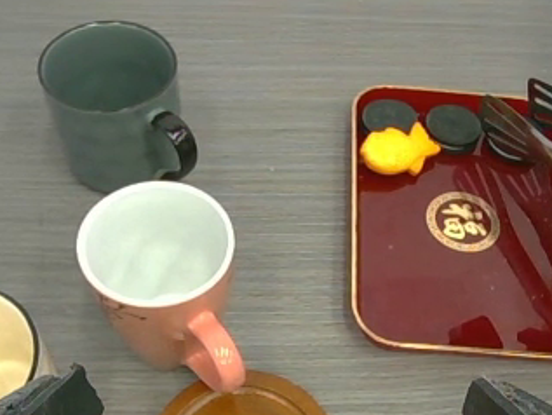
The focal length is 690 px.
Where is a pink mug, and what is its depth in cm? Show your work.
Pixel: (157, 239)
Endpoints: (150, 181), (165, 367)
Apparent span = √((165 - 150)² + (367 - 181)²) = 187 px
Actual span ≈ 10.9 cm
Depth = focal length × actual span / apparent span = 690 × 10.9 / 187 = 40.2 cm
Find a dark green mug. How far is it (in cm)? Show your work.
Pixel: (107, 72)
Endpoints: (52, 119), (177, 90)
Apparent span = √((177 - 52)² + (119 - 90)²) = 128 px
Actual span ≈ 8.4 cm
Depth = focal length × actual span / apparent span = 690 × 8.4 / 128 = 45.3 cm
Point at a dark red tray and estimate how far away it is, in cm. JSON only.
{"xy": [502, 286], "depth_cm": 47.7}
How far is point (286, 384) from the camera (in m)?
0.407
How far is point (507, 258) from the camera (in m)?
0.490
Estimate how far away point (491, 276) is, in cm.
48.1
